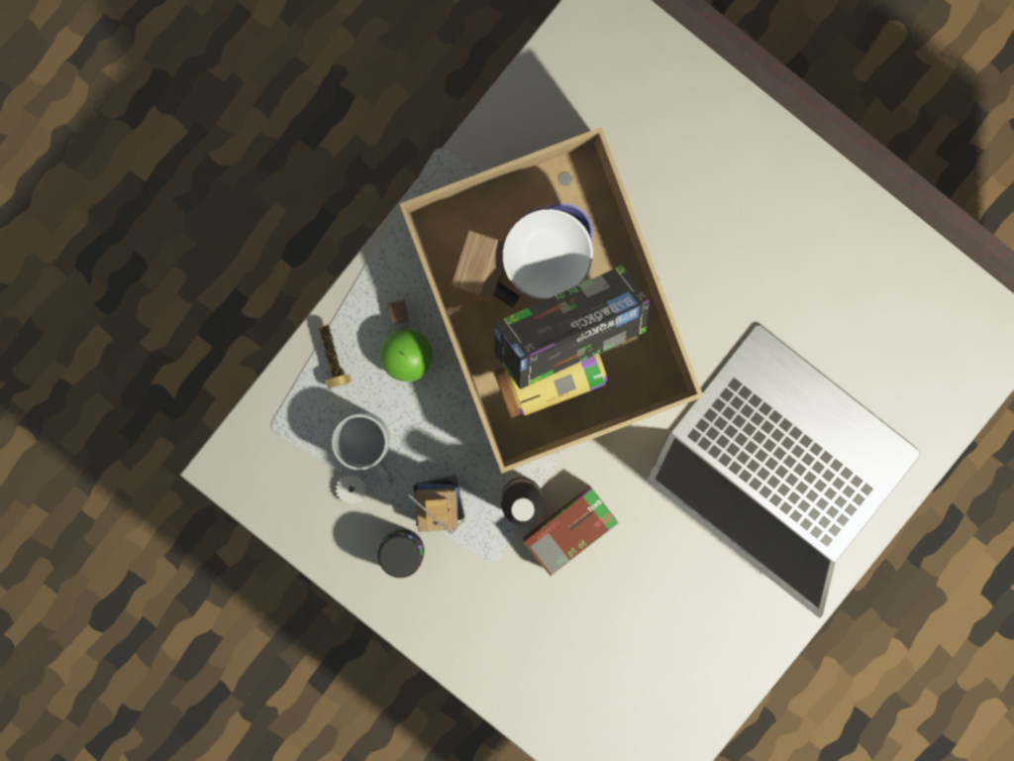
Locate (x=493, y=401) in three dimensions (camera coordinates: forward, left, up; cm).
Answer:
(320.4, 2.0, -3.1)

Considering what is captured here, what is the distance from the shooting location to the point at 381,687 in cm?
384.1

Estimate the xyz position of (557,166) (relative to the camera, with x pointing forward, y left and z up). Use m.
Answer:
(3.197, -0.075, 0.312)

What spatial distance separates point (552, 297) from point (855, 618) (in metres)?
1.132

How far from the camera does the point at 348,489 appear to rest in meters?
3.202

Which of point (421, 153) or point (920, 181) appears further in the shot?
point (421, 153)

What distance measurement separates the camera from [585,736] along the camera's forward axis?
3.220 meters

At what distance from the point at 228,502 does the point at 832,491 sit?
34.91 inches

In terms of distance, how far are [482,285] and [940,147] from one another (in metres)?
1.130

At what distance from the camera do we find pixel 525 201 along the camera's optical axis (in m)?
3.198

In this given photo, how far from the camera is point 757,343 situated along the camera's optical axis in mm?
3196

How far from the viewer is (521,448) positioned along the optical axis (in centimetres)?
320.6

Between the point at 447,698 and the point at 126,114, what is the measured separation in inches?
45.93

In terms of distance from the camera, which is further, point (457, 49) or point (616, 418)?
point (457, 49)

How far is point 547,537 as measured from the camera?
3138 mm

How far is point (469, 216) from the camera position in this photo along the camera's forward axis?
125.91 inches
